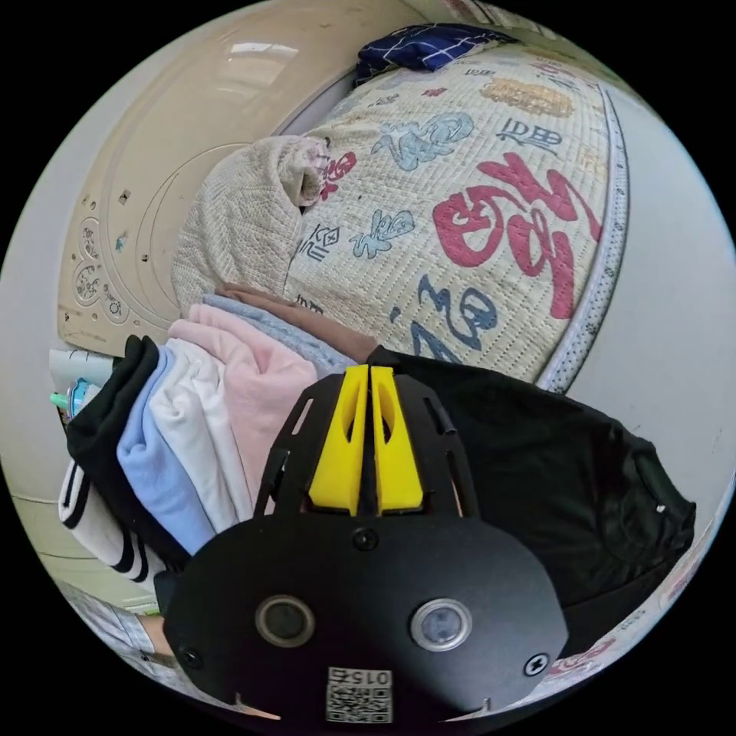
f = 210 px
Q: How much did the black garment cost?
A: Can't tell from the photo.
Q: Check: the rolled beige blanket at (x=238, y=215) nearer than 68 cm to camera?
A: Yep
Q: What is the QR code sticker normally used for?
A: It is scanned to identify something or pull up information.
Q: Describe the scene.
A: A black gripper with yellow fingers is held over a bed, with a row of folded fabric items in several colours to the left and a black garment spread out to the right. Behind them is a cream quilted cover printed with large red and blue characters. A beige headboard and a dark blue checked item are at the far end.
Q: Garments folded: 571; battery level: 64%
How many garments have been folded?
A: 571 garments
